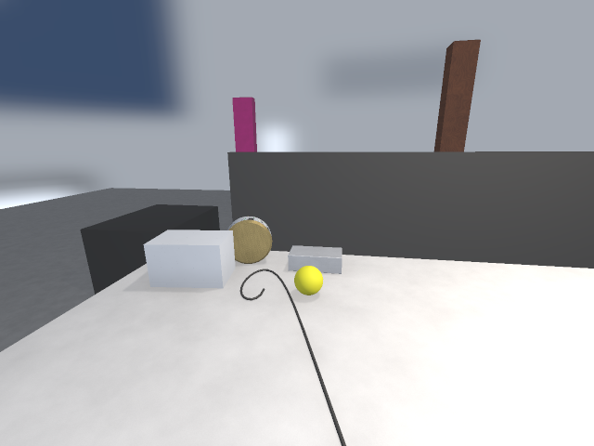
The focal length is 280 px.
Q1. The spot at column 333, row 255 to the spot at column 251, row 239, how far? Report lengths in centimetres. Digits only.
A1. 14.9

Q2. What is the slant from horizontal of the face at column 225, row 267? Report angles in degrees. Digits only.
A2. 90

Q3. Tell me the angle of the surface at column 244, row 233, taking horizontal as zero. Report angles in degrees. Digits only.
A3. 90

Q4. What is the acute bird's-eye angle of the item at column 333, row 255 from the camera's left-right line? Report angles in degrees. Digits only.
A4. 9

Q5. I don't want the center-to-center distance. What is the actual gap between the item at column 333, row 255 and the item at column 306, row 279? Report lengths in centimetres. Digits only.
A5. 5.0

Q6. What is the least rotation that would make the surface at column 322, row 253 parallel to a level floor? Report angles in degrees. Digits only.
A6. 2

